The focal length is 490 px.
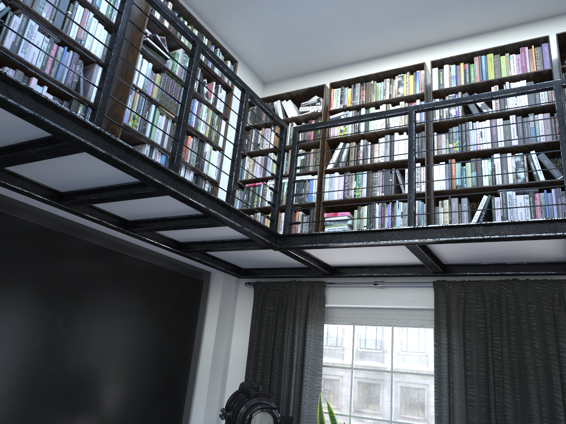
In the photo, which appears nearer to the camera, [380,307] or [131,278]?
[131,278]

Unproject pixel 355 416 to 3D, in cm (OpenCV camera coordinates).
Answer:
(55, 169, 370)

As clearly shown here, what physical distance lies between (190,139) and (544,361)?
280 cm

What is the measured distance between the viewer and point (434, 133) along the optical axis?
12.4 feet

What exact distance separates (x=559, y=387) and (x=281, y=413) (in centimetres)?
193

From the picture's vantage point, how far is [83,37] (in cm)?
285

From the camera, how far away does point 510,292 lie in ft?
10.8

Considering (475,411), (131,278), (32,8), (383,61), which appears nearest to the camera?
(32,8)

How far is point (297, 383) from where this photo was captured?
3.73 meters

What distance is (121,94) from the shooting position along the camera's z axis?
3.14 metres

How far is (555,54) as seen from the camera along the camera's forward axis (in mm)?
3815

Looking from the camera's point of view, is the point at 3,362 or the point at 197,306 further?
the point at 197,306

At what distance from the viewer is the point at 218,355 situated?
412 centimetres

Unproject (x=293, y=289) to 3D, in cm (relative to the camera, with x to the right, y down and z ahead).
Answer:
(9, 81, 408)

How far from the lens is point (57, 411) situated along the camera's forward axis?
9.57 feet

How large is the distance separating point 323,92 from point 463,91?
1279 millimetres

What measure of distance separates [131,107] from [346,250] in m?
1.75

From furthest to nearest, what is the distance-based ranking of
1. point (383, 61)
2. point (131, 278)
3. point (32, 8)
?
point (383, 61)
point (131, 278)
point (32, 8)

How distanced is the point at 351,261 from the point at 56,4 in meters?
2.62

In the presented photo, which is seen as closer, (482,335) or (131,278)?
(482,335)

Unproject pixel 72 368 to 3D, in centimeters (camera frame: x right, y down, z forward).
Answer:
(-130, 109, 303)

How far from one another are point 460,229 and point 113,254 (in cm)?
228

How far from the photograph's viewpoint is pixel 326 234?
10.4 feet
